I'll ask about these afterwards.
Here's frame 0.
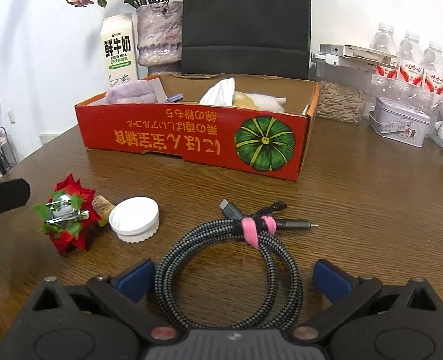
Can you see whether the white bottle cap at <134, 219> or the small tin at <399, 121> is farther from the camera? The small tin is further away.
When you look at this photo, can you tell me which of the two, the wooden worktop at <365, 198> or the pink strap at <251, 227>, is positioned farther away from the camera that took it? I think the wooden worktop.
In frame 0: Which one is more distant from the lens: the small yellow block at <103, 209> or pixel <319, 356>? The small yellow block at <103, 209> is more distant.
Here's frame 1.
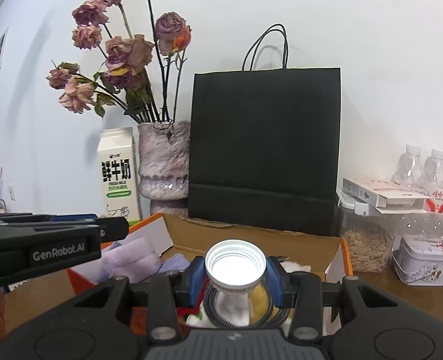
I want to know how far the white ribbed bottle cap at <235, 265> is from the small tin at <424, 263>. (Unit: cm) Around 35 cm.
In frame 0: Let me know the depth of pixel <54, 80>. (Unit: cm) Estimated at 76 cm.
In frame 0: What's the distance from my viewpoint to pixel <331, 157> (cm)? It's about 29 cm away.
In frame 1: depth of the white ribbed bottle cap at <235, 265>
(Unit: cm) 14 cm.
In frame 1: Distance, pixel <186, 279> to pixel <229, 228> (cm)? 30 cm or so.
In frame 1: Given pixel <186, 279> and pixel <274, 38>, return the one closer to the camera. Pixel <186, 279> is closer to the camera.
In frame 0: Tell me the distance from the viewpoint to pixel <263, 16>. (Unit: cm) The depth is 36 cm.
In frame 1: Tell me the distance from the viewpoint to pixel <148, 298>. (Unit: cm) 7 cm, roughly.
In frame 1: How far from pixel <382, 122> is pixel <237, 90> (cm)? Roughly 28 cm.
